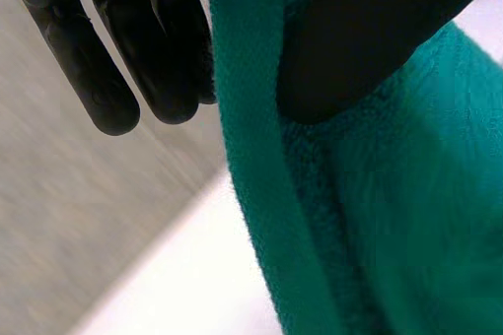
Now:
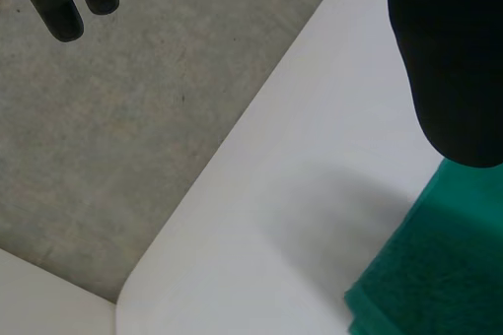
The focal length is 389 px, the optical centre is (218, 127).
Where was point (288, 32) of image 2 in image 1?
[191, 191]
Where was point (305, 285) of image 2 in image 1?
out of view
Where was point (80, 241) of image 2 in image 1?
out of view
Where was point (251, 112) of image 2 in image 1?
[137, 277]
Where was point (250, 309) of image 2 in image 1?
out of view
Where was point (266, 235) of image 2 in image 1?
out of view
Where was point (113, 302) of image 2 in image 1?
out of view
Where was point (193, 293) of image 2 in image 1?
out of view
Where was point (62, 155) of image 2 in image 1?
out of view
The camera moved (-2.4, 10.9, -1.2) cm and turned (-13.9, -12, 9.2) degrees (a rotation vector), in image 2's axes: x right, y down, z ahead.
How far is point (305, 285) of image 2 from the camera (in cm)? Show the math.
Same point in image 1: out of view, so can't triangulate
Estimated depth ≈ 30.5 cm
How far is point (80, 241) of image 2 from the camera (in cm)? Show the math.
Same point in image 1: out of view, so can't triangulate
Estimated depth ≈ 64.1 cm
